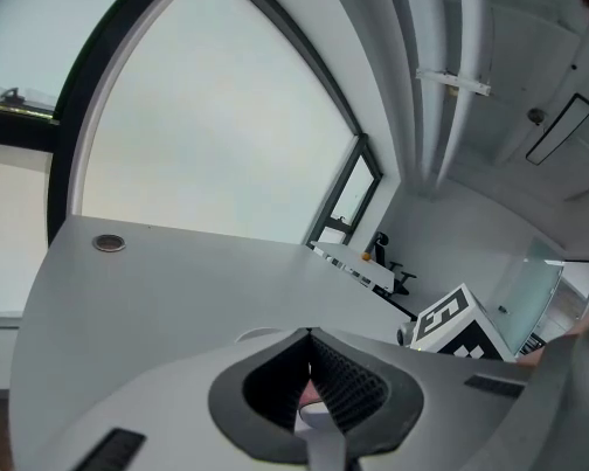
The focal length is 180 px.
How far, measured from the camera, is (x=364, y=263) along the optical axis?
1.291 meters

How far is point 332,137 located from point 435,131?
848 millimetres

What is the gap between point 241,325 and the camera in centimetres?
25.4

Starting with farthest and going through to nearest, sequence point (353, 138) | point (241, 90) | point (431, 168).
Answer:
point (431, 168)
point (353, 138)
point (241, 90)

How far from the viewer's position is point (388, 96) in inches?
35.49

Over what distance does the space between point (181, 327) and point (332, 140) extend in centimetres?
146.3

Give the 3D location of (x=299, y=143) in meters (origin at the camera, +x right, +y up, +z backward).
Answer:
(0.028, 0.603, -1.081)

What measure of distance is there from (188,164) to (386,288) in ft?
3.906

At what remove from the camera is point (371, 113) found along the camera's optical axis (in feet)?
3.517

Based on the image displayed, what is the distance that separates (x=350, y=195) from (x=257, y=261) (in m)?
1.642

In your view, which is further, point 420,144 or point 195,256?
point 420,144

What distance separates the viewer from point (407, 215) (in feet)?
8.852

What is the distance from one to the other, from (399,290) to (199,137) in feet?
9.433

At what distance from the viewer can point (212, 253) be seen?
0.423 meters

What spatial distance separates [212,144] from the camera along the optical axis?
28.72 inches

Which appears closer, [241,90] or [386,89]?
[241,90]

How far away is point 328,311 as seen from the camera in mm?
402

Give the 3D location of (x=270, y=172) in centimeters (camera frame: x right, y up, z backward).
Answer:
(-14.8, 38.5, -104.6)

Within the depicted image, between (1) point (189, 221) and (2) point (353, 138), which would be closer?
(1) point (189, 221)

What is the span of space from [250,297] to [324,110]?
1.266 meters

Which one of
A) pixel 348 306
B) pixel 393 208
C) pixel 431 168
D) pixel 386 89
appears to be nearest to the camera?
pixel 348 306

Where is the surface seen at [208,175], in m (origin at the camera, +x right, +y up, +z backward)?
(-0.414, 0.287, -0.793)

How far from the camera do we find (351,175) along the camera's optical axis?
1685mm
